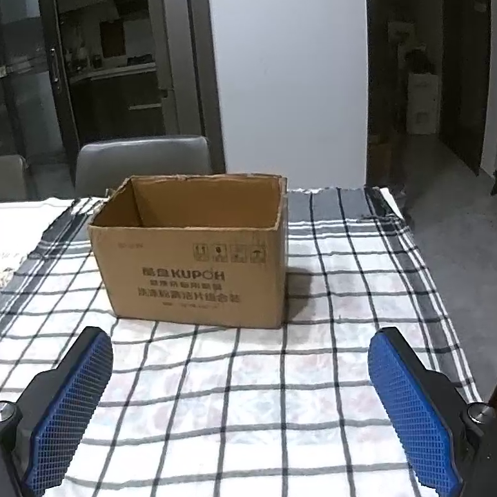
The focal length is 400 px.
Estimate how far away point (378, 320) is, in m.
0.48
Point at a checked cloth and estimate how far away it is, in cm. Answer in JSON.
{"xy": [240, 473], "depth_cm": 32.1}
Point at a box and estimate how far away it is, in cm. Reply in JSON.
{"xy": [193, 249], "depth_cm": 44.5}
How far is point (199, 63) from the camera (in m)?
1.47
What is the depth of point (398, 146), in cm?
315.0
